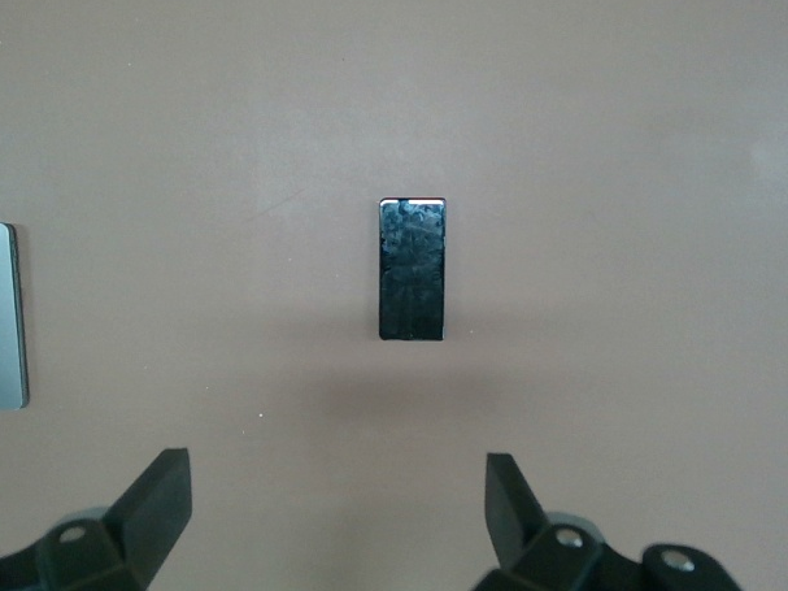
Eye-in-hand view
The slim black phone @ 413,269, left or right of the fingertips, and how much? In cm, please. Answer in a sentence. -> The off-center distance of the slim black phone @ 413,269 from the gripper centerline is 5.6 cm right.
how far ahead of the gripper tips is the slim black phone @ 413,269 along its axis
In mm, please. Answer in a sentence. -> Moving straight along its axis, the tool tip reaches the level of the slim black phone @ 413,269 after 392 mm.
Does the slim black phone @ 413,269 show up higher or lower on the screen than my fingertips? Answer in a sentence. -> The slim black phone @ 413,269 is higher in the frame.
